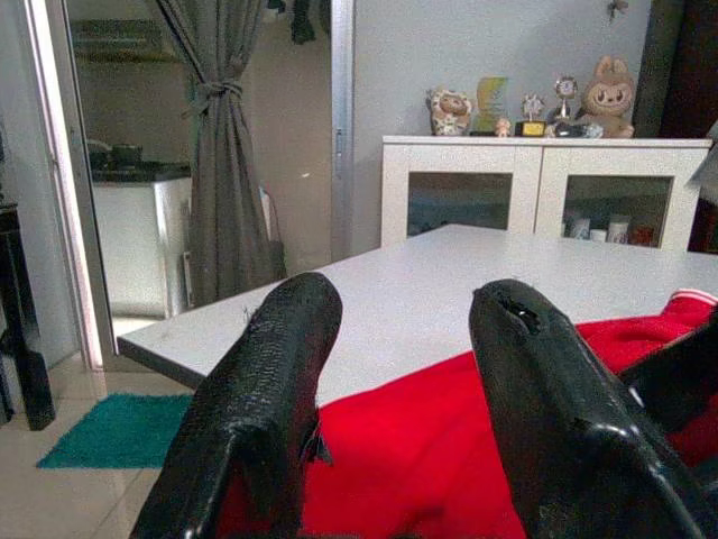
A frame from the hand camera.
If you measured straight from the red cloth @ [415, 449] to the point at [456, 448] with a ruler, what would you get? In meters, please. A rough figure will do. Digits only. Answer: 0.02
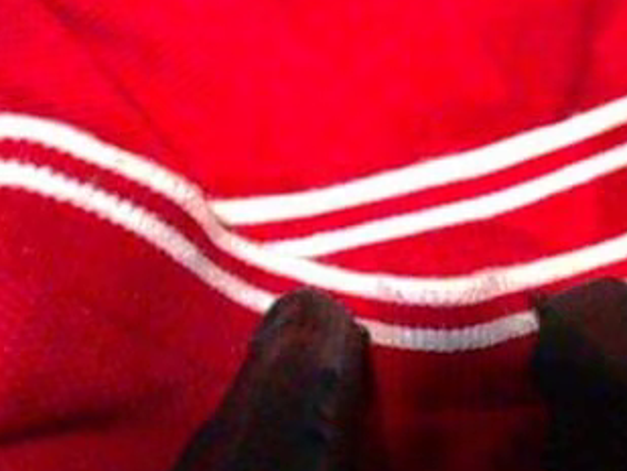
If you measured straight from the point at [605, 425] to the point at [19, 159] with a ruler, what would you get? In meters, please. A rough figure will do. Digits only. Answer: 0.06
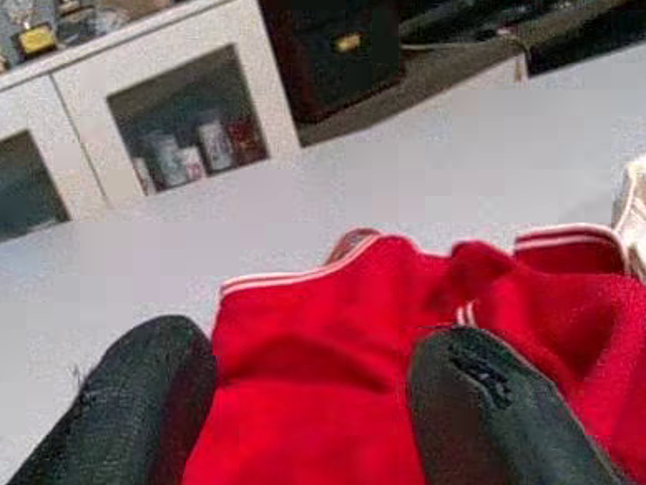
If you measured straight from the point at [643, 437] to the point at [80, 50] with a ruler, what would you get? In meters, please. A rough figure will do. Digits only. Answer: 0.99
